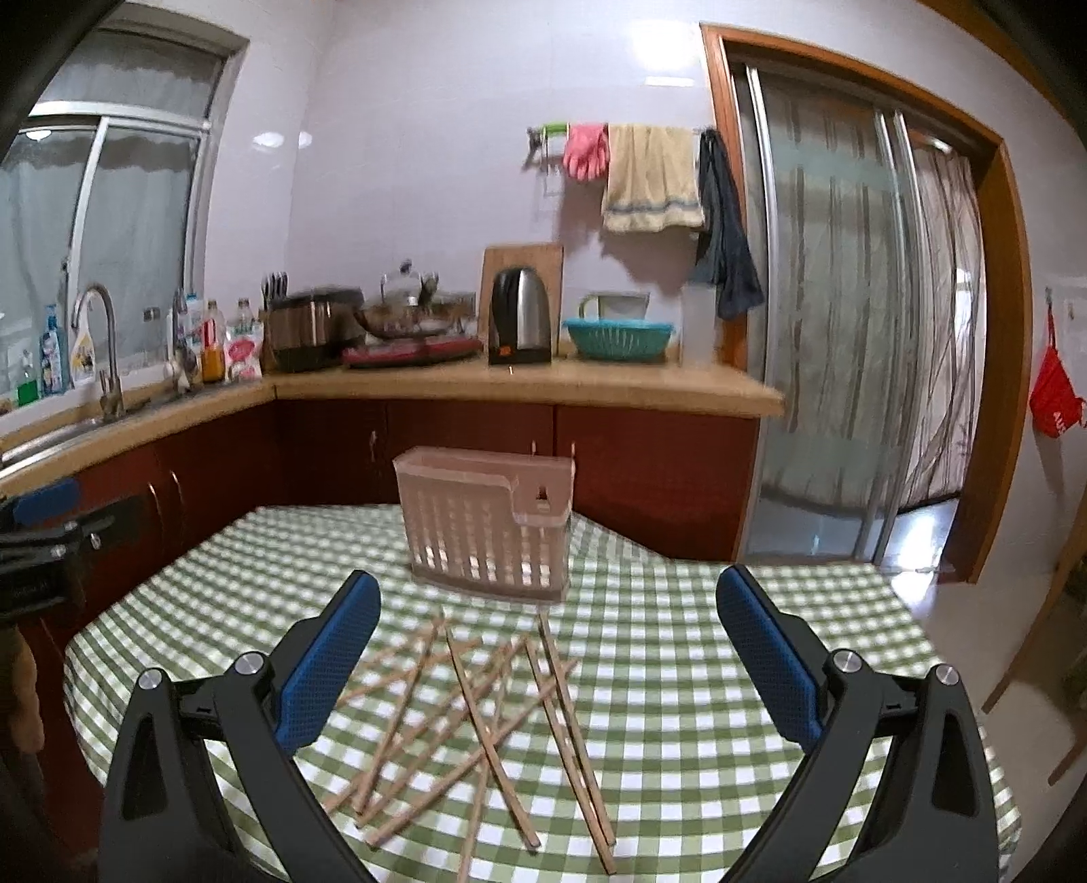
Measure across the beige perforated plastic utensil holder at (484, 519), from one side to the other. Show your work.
True span: about 15.6 cm
Edge pixels: (475, 593), (486, 453)
Span in the image = sqrt((486 - 475)^2 + (593 - 453)^2) = 140 px
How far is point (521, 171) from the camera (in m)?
1.120
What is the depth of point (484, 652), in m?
0.362
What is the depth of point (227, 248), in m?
1.079
